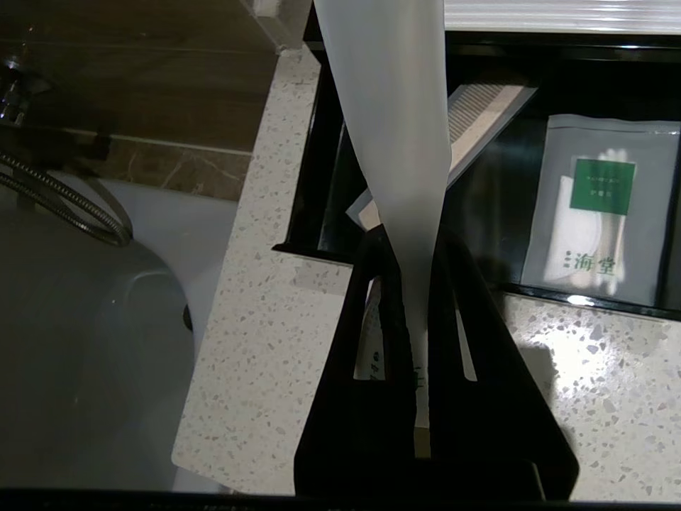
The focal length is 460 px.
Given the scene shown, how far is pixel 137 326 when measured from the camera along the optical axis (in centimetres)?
105.2

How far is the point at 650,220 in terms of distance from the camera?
0.739 feet

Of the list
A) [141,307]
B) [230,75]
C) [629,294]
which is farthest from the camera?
[141,307]

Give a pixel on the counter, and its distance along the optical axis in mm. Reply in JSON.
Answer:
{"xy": [258, 355], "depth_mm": 312}

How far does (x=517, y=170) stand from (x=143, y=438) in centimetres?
104.2

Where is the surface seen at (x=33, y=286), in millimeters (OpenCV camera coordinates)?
(-605, 61, 954)

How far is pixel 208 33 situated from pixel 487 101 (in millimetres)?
211

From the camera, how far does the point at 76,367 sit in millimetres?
1083

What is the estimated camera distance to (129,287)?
3.465ft

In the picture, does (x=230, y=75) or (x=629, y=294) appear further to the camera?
(x=230, y=75)

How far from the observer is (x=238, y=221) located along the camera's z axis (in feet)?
1.105

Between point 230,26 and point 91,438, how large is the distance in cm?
106.9

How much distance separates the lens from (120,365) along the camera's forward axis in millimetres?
1064

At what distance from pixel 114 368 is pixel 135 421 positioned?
12.8cm

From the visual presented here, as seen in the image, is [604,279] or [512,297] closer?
[604,279]

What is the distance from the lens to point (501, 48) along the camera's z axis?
0.225 meters

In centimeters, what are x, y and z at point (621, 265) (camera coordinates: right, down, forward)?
(14.5, 0.5, 22.8)

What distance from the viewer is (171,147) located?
71.2 centimetres

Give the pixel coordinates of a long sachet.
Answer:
(394, 113)
